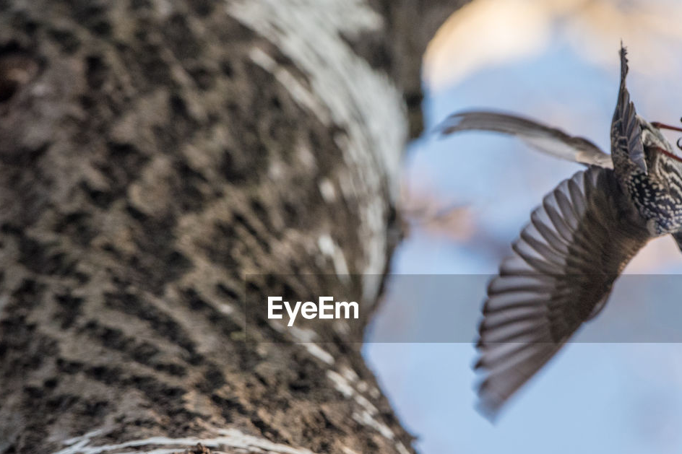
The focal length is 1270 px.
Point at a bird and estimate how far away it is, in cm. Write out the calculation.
Location: (581, 236)
Opposite edges: (479, 405), (654, 122)
Size in the image = sqrt((654 - 479)^2 + (405 - 122)^2) = 333 px
Real size: about 15.0 cm
Depth = focal length * real size / size in the image = 1270 * 15.0 / 333 = 57.2 cm
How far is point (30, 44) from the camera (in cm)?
64.7
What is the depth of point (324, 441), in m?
0.533
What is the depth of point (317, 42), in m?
0.750
